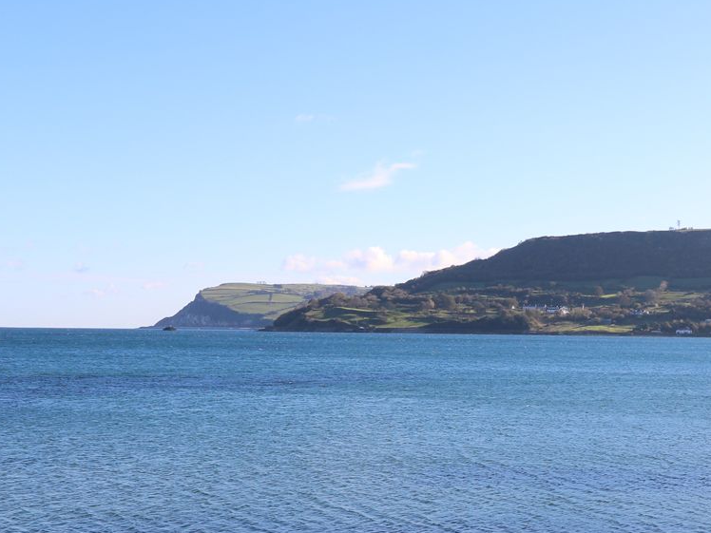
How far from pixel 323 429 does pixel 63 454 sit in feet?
66.7

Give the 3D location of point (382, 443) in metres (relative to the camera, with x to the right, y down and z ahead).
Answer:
(1.76, 11.42, 61.94)

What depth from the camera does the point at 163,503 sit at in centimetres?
4063

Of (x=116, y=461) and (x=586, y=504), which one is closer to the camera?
(x=586, y=504)

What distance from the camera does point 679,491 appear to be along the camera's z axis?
1706 inches

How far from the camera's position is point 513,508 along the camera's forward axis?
39346 millimetres

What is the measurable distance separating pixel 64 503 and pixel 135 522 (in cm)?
551

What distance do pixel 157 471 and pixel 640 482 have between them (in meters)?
24.1

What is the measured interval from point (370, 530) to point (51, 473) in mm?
20600

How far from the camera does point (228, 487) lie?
147 ft

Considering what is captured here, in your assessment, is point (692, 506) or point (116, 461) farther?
point (116, 461)

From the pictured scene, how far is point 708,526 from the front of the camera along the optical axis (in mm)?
35573

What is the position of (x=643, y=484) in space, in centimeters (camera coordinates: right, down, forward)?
(1383, 1050, 4555)

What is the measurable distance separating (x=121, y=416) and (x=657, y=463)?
4464 cm

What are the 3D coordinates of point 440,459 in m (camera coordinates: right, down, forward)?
(4.82, 10.96, 54.30)

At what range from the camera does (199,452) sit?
57.3 meters

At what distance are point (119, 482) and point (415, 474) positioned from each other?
1436 centimetres

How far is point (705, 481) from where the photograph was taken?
46430mm

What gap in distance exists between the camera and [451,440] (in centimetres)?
6374

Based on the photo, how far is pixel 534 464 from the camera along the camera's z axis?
52304 millimetres
